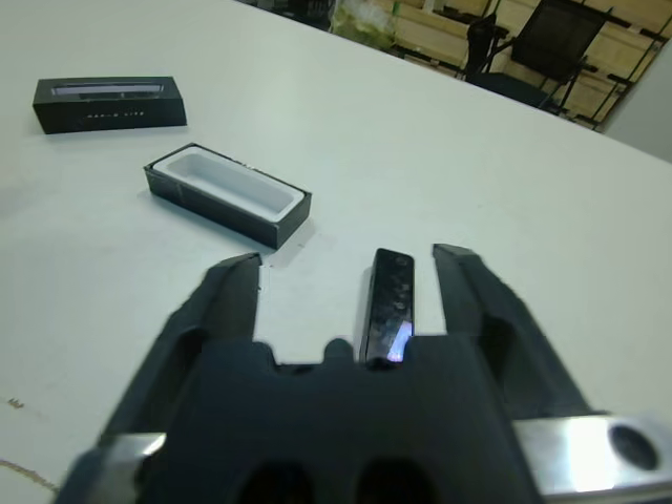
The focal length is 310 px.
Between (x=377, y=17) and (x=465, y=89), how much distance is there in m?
2.417

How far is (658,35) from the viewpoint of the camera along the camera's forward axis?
76.05 inches

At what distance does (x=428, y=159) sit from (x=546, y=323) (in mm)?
216

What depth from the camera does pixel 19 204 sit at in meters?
0.198

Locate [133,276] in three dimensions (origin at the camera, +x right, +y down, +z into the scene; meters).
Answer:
(-0.123, 0.004, 0.180)

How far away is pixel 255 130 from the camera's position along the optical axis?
12.62 inches

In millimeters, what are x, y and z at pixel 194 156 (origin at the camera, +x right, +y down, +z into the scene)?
(-116, -85, 236)

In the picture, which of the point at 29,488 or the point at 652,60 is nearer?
the point at 29,488

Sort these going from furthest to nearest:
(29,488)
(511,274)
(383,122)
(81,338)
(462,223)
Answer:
1. (383,122)
2. (462,223)
3. (511,274)
4. (81,338)
5. (29,488)

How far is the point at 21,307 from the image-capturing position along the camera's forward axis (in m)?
0.155

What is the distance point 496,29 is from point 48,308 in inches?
106.67

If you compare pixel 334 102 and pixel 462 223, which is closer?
pixel 462 223

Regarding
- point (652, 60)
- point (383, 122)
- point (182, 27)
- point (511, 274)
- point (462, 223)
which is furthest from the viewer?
point (652, 60)

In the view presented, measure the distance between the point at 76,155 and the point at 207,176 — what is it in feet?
0.343

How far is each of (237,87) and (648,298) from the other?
18.86 inches

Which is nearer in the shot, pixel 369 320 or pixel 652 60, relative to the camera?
pixel 369 320

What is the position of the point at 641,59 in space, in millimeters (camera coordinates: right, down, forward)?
(2032, -1453, 2048)

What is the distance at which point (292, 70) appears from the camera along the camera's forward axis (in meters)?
0.456

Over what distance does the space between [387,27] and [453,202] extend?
9.183ft

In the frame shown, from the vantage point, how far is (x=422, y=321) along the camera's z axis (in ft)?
0.656

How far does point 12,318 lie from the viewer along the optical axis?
0.492 ft

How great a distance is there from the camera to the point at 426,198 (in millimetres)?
297

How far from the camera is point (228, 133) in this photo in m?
0.306
